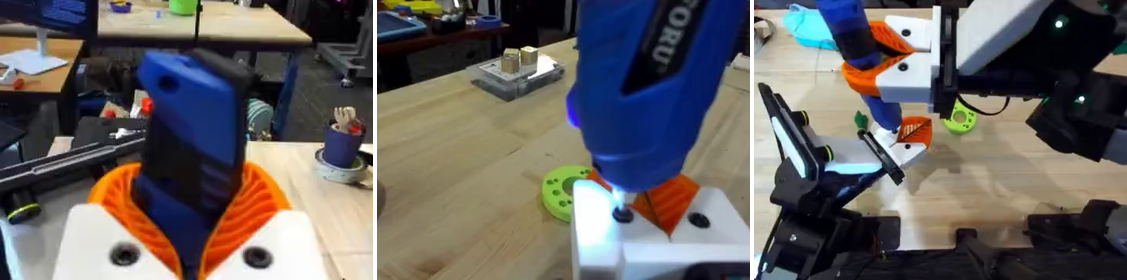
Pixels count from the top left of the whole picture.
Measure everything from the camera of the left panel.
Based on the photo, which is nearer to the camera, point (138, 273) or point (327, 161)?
point (138, 273)

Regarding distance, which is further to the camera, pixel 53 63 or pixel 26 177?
pixel 53 63

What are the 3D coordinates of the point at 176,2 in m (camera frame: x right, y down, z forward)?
(-0.063, -0.822, 2.392)

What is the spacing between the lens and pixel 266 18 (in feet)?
8.204

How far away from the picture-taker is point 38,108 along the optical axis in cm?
157.2

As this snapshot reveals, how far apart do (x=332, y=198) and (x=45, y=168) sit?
661 millimetres

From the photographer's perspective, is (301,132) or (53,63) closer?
(53,63)

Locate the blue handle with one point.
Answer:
(190, 154)

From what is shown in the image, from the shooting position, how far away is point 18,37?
1833mm

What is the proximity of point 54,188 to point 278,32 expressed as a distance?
2.091 meters

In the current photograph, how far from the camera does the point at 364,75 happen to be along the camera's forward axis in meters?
3.640

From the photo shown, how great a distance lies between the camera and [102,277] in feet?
0.345

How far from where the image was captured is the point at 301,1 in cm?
441.0

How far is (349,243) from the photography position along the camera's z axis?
0.664 m

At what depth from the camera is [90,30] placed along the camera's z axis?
139.1 centimetres

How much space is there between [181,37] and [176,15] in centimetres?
45.1

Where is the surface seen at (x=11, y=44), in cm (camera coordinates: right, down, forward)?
(-77.6, -42.5, 174.9)

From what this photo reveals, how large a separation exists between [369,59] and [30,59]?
3.350 metres
